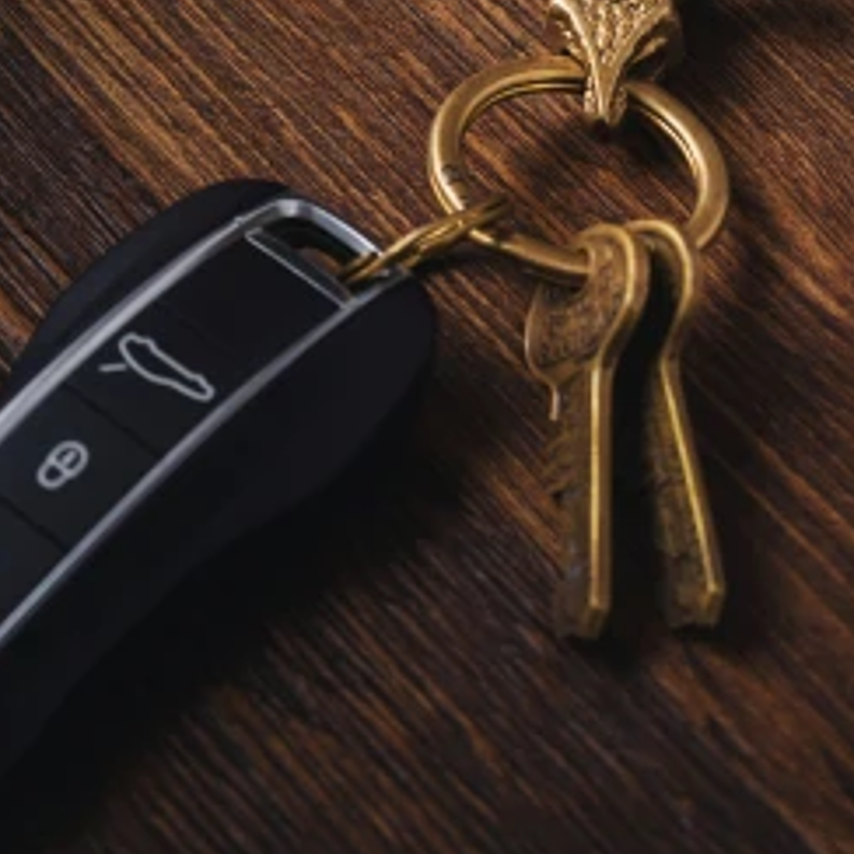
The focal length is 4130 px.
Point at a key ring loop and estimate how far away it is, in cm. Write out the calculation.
Pixel: (568, 85)
Endpoints: (428, 131), (729, 176)
Apparent size = sqrt((729 - 428)**2 + (176 - 131)**2) = 304 px
Actual size ~ 3.6 cm
Depth = focal length * actual size / apparent size = 4130 * 3.6 / 304 = 48.9 cm
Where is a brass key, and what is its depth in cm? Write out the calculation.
Pixel: (586, 411)
Endpoints: (575, 635), (596, 229)
Apparent size = sqrt((596 - 575)**2 + (635 - 229)**2) = 407 px
Actual size ~ 4.6 cm
Depth = focal length * actual size / apparent size = 4130 * 4.6 / 407 = 46.7 cm
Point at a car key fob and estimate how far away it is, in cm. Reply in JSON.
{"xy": [82, 498], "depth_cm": 45.3}
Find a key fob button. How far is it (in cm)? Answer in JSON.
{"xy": [64, 467], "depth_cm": 45.6}
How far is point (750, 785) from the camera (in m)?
0.46
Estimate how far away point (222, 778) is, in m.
0.46
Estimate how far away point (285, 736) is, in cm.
46.3
